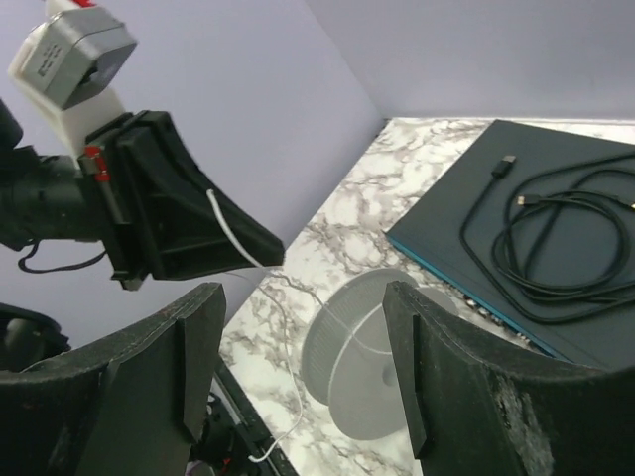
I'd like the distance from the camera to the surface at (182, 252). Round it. 10 inches
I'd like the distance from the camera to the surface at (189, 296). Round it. 5 inches
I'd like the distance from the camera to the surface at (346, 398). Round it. 17 inches
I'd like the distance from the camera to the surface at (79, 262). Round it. 29 inches
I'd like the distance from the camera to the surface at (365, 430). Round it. 18 inches
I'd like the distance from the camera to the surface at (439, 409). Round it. 3 inches
